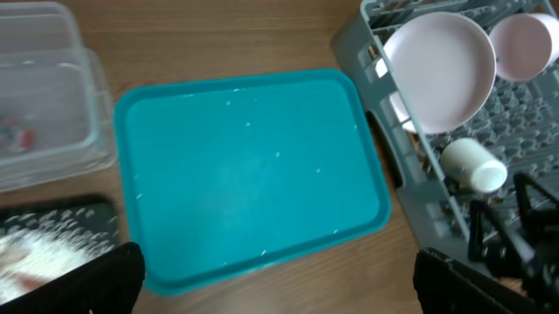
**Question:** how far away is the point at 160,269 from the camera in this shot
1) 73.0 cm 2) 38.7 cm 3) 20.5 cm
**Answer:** 2

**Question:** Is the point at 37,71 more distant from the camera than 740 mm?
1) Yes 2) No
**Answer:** 2

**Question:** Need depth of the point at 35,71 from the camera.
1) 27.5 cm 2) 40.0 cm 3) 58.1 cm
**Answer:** 2

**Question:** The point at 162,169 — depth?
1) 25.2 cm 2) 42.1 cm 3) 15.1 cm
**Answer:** 2

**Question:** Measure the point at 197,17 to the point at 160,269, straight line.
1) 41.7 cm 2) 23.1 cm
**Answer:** 1

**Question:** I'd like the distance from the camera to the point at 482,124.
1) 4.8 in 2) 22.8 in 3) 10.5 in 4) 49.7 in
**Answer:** 2

